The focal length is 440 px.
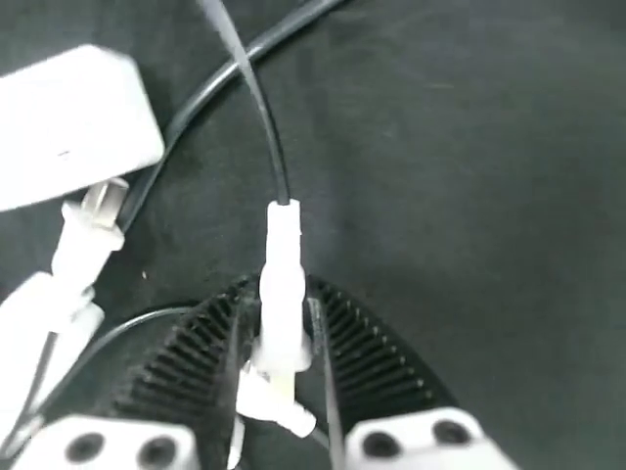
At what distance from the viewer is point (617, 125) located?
14.0cm

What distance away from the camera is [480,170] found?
14.5 cm

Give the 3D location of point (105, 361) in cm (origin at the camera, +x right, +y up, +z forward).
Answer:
(-7.9, -5.2, 17.4)

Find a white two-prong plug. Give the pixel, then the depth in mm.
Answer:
(281,256), 120 mm

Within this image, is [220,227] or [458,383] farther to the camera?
[458,383]

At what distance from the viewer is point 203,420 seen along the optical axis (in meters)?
0.081

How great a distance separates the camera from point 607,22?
0.415 ft

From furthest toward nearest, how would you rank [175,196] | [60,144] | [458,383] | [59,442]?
1. [458,383]
2. [175,196]
3. [60,144]
4. [59,442]

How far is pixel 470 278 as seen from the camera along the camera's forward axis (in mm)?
163

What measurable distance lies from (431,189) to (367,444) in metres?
0.092

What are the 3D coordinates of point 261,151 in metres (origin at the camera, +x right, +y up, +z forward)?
(-0.014, 0.024, 0.140)

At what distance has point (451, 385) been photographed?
0.185 metres

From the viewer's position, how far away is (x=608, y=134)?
0.462 feet

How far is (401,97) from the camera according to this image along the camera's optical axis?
0.134 m

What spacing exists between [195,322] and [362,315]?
41mm

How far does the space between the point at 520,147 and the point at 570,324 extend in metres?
0.078

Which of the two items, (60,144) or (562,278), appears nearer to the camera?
(60,144)
